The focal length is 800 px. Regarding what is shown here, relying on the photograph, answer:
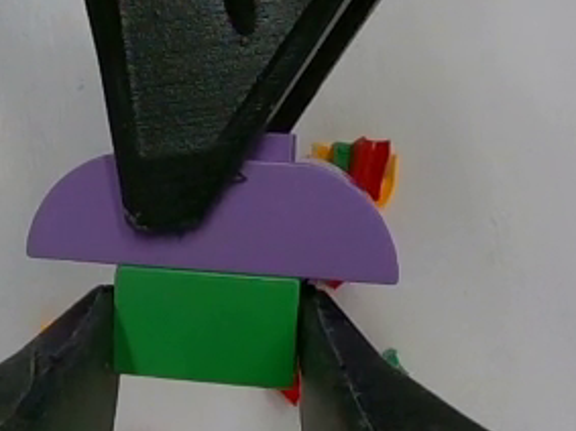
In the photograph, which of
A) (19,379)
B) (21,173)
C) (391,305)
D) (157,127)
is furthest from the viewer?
(391,305)

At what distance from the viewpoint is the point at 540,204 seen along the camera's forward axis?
0.490 metres

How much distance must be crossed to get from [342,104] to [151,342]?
0.341 meters

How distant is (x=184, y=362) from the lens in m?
0.140

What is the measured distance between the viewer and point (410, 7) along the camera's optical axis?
1.574 feet

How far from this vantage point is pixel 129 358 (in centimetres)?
14.0

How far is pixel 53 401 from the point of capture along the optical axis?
0.305 ft

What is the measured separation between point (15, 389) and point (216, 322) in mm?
49

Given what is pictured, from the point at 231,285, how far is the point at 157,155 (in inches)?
1.01

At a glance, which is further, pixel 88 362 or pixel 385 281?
pixel 385 281

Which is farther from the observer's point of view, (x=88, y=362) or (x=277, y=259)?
(x=277, y=259)

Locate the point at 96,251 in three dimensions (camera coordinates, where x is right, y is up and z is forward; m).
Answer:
(-0.034, -0.006, 0.138)

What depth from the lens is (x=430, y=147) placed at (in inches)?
18.71

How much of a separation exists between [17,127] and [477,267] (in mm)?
273

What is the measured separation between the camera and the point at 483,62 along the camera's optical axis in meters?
0.488

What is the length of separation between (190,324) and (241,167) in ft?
0.095

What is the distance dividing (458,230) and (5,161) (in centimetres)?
25.9

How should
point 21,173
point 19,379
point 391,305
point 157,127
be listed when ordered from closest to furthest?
point 19,379, point 157,127, point 21,173, point 391,305

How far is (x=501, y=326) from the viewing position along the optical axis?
1.564ft

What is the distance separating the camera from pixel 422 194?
47.2 cm

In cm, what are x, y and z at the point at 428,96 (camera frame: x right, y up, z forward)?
(8.2, 7.0, 47.8)

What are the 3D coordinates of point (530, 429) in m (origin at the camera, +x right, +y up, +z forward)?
(0.140, -0.125, 0.476)

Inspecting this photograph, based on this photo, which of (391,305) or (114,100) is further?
(391,305)
